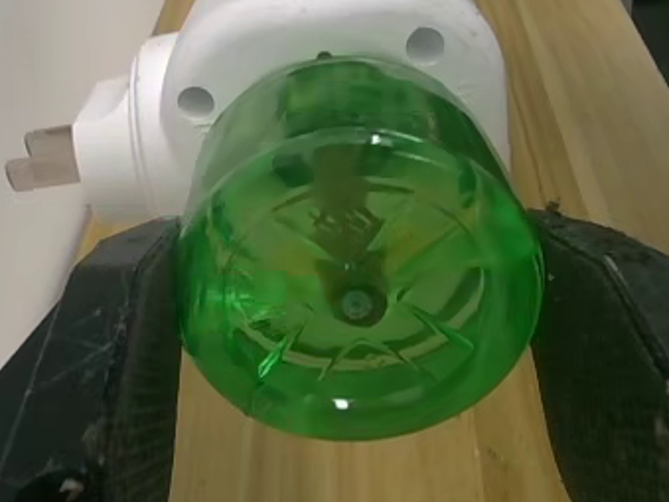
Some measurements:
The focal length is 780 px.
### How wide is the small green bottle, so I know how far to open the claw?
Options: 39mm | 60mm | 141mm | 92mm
39mm

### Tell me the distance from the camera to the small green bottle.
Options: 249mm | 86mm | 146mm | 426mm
86mm

